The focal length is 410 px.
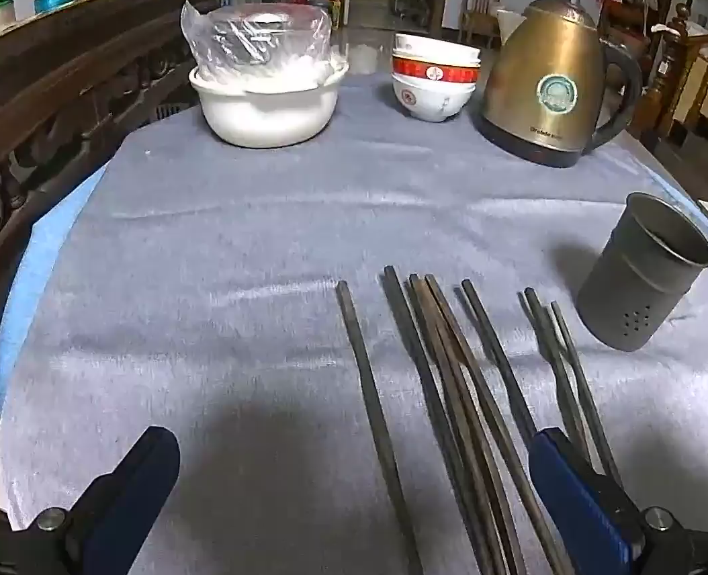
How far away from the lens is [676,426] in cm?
22.6

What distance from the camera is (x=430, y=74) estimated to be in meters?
0.45

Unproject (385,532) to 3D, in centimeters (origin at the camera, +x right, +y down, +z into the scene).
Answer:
(1.6, 12.2, 18.0)

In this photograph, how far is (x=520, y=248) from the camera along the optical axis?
1.136ft

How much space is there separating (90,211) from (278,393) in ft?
0.90

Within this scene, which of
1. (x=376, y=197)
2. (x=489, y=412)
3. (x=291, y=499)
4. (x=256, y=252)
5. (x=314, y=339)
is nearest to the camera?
(x=291, y=499)

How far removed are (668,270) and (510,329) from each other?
0.404 feet

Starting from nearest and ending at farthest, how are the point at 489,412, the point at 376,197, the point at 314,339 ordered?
the point at 489,412 → the point at 314,339 → the point at 376,197

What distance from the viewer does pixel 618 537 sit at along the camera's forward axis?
0.183 ft

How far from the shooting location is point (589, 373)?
256 millimetres

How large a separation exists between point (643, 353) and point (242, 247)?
0.34 m

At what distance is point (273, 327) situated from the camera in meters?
0.27

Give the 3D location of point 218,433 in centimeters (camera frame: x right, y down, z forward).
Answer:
(-7.5, 8.0, 21.0)

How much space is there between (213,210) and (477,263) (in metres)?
0.23

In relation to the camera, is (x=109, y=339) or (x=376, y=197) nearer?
(x=109, y=339)

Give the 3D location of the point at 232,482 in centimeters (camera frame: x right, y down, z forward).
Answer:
(-6.4, 10.1, 19.1)

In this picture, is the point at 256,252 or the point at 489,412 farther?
the point at 256,252

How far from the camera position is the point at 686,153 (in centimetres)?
207.5

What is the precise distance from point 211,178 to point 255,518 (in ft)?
1.05

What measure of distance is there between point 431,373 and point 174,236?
9.15 inches

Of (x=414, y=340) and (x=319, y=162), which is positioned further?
(x=319, y=162)

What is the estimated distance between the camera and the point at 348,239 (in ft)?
1.09

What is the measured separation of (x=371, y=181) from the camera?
399 mm
